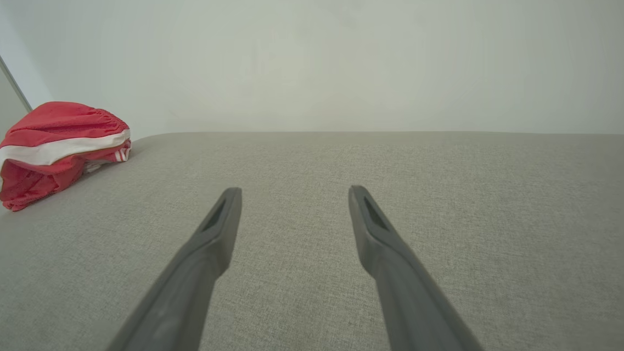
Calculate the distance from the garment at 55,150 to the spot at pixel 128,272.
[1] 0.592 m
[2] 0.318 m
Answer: 2
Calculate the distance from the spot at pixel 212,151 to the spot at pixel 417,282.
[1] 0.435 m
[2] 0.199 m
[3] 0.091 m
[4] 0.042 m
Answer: 1
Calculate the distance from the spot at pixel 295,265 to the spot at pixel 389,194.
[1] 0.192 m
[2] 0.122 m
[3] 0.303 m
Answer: 2
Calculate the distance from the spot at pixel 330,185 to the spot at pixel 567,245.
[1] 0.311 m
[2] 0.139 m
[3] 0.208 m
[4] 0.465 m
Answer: 3
